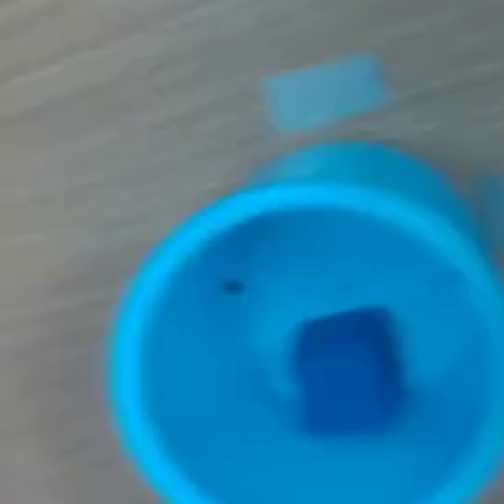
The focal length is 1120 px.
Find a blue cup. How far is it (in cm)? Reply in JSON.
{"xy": [209, 276], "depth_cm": 32.1}
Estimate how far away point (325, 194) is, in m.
0.257
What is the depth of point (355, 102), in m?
0.326
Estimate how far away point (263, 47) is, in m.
0.322
